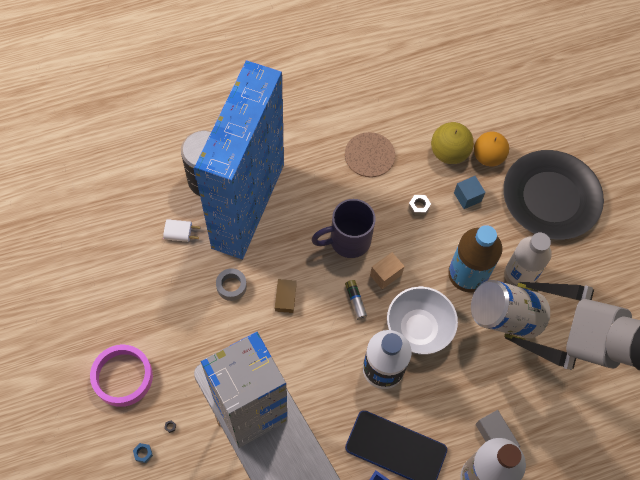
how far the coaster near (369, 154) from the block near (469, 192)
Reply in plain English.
About 0.19 meters, straight-line.
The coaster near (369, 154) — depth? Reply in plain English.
1.57 meters.
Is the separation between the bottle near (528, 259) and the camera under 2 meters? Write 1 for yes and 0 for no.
1
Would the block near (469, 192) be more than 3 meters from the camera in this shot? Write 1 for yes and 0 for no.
0
